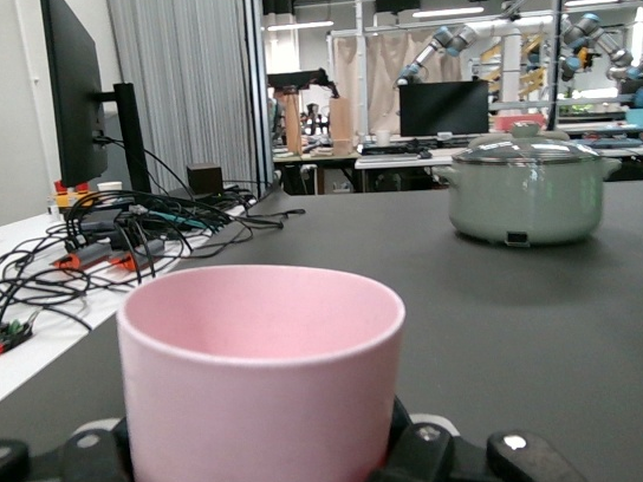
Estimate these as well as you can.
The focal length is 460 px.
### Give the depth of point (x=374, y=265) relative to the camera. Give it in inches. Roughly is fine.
I'd estimate 28 in.

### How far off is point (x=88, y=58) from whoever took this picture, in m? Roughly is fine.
The depth is 0.89 m.

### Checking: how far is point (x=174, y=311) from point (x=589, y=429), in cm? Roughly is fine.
About 32 cm.

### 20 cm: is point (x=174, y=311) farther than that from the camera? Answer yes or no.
No.

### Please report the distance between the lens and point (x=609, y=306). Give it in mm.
Roughly 511 mm from the viewpoint.

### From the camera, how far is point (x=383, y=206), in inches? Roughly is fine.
The camera is 46 in from point (x=383, y=206).

